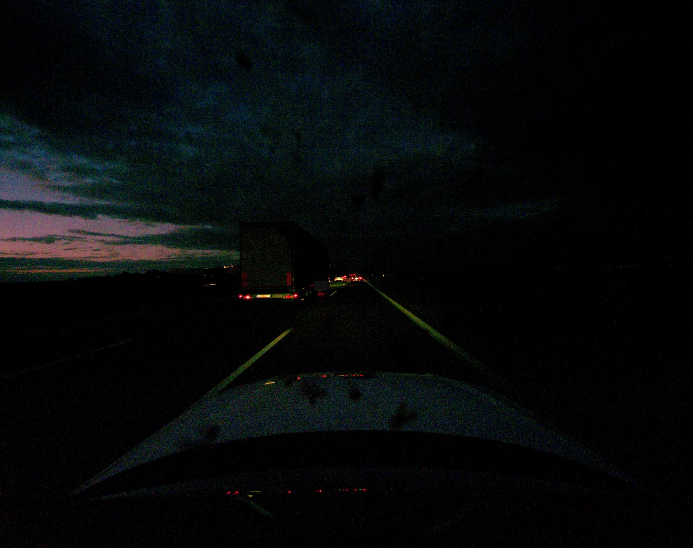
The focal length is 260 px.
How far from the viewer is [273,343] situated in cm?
577

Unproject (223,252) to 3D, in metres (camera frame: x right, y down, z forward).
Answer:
(-5.15, -0.80, 10.42)

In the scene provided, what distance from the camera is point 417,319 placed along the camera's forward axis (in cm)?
838

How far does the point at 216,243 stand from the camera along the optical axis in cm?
1040

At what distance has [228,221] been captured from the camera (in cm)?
1042

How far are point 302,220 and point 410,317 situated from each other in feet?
18.4

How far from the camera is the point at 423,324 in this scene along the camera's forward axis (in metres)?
7.61

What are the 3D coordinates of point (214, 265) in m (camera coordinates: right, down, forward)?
(-5.49, -0.27, 10.41)

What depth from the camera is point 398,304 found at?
1262cm

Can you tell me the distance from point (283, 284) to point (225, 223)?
3406mm

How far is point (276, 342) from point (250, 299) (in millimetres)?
5339

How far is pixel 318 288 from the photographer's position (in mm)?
21199

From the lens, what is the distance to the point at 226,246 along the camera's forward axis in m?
10.5

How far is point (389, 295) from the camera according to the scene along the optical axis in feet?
58.8

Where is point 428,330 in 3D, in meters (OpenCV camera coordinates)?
(2.05, 1.50, 6.85)
